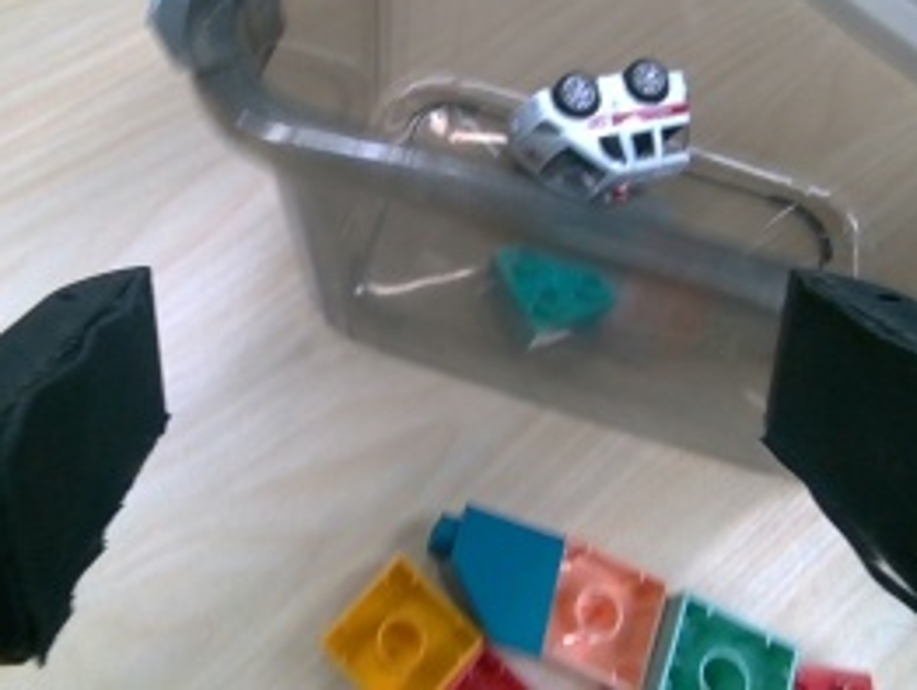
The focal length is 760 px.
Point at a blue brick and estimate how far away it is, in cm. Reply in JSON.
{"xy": [509, 565], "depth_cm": 20.3}
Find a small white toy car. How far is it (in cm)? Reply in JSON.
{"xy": [603, 124], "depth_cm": 26.4}
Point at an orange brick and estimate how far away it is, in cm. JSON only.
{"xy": [607, 621], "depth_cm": 20.9}
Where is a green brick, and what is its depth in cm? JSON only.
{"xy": [719, 656], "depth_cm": 19.6}
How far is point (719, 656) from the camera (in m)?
0.196
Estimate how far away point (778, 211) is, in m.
0.303
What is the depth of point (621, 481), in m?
0.248
